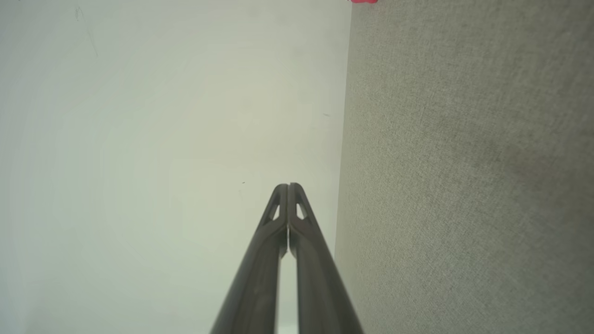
Q1. Of pixel column 428, row 108 and pixel column 531, row 306, is the latter farther from the camera? Write 1 for yes and 0 for no.
A1. 0

Q2. I'd like the distance from the camera to pixel column 506, row 23. I need it in mm. No need to be exact. Write numbers in words.
A2. One hundred fourteen millimetres.

Q3. Check which of pixel column 545, row 279 and pixel column 442, row 133 is farther from the camera.
A3. Pixel column 442, row 133.

Q4. Checking: how far is pixel column 490, row 42 from my camera right now in mm? No need to be exact. Write numbers in words.
A4. One hundred twenty-four millimetres.

Q5. how far away is pixel column 518, row 298 from the camera in this shot
I need it in mm. No need to be exact. Write numbers in words.
A5. One hundred eighteen millimetres.

Q6. Estimate the distance that separates pixel column 545, row 279 and pixel column 506, row 23. I need it in mm. No need to be exact. Write numbers in words.
A6. One hundred thirty-two millimetres.

